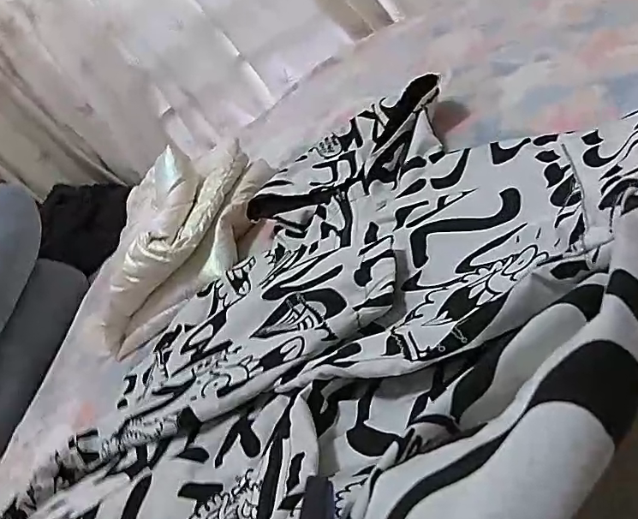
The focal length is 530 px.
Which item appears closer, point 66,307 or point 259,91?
point 66,307

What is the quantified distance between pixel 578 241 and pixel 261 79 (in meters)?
1.43

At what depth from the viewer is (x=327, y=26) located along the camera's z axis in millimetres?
1457

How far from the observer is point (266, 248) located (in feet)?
2.20

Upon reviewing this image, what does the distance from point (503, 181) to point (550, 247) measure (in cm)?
12.8

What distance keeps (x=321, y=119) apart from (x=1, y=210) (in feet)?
2.65

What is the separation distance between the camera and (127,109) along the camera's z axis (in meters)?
1.62

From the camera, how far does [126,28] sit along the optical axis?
1.47 m

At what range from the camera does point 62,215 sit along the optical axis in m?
1.55

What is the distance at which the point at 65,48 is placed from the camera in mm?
1480

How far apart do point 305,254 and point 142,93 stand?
132.0cm

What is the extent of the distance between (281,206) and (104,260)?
0.97 m

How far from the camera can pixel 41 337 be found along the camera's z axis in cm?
114.4

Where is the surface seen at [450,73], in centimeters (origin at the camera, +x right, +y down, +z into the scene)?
(19.8, -29.8, 77.2)

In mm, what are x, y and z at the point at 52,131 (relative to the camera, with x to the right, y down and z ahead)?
(-924, -479, 1637)

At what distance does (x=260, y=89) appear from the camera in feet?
5.26

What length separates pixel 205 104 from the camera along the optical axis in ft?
5.38

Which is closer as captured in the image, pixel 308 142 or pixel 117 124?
pixel 308 142

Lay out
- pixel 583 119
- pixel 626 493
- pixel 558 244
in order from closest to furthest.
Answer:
pixel 626 493, pixel 558 244, pixel 583 119

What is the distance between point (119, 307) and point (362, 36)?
111.6 cm

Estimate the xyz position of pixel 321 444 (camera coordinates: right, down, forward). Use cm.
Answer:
(0.1, 10.9, 29.7)

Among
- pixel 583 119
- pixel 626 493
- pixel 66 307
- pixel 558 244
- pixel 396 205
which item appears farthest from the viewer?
pixel 66 307

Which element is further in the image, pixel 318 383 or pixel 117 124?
pixel 117 124
